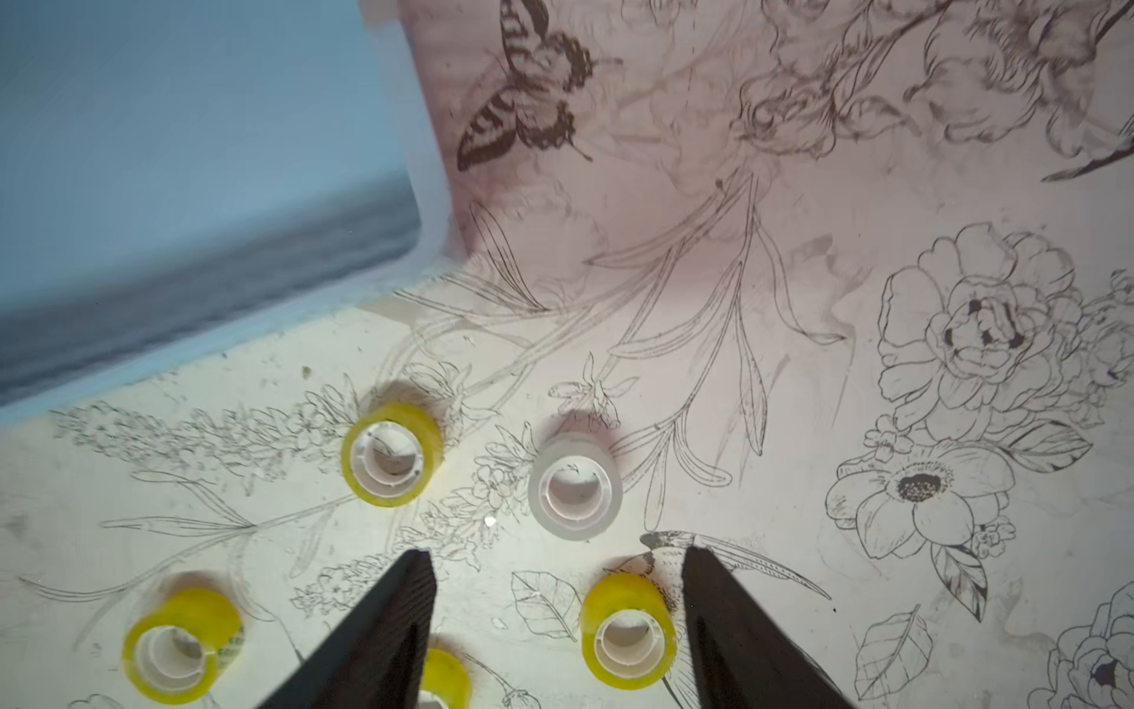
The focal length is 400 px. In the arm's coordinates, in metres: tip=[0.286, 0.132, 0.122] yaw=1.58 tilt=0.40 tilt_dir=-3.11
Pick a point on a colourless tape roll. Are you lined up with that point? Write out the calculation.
Colourless tape roll: at (576, 483)
Where the gripper would land: (561, 444)
Gap right in the picture ≈ 0.008 m
Gap up in the picture ≈ -0.024 m
Picture right, in the arm's axes = (cos(yaw), sin(yaw)) = (cos(1.58), sin(1.58)) = (-0.009, 1.000)
Picture up, in the arm's axes = (-sin(yaw), cos(yaw)) = (-1.000, -0.009)
Move = gap right × picture right + gap up × picture up = 0.008 × (-0.009, 1.000) + (-0.024) × (-1.000, -0.009) = (0.024, 0.008) m
Goal = tip + move = (0.286, 0.132) + (0.024, 0.008) = (0.310, 0.140) m
Distance to move = √(0.024² + 0.008²) = 0.025 m
Lined up (within 0.02 m)? 0.025 ≥ 0.02, so no
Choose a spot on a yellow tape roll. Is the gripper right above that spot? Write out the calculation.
Yellow tape roll: at (183, 643)
Where the gripper would land: (561, 444)
Gap right in the picture ≈ -0.210 m
Gap up in the picture ≈ -0.112 m
Picture right, in the arm's axes = (cos(yaw), sin(yaw)) = (cos(1.58), sin(1.58)) = (-0.009, 1.000)
Picture up, in the arm's axes = (-sin(yaw), cos(yaw)) = (-1.000, -0.009)
Move = gap right × picture right + gap up × picture up = -0.210 × (-0.009, 1.000) + (-0.112) × (-1.000, -0.009) = (0.114, -0.209) m
Goal = tip + move = (0.286, 0.132) + (0.114, -0.209) = (0.400, -0.077) m
Distance to move = √(0.114² + (-0.209)²) = 0.238 m
Lined up (within 0.02 m)? 0.238 ≥ 0.02, so no
